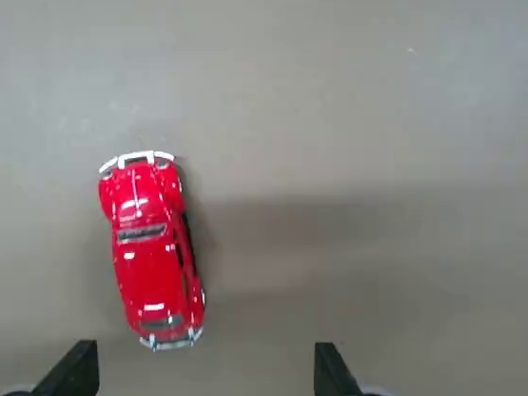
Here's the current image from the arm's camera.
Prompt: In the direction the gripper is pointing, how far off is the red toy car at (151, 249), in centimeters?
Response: approx. 4.3 cm

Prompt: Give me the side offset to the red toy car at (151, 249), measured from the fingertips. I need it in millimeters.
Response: 33 mm left

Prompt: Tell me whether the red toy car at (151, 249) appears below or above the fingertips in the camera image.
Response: above

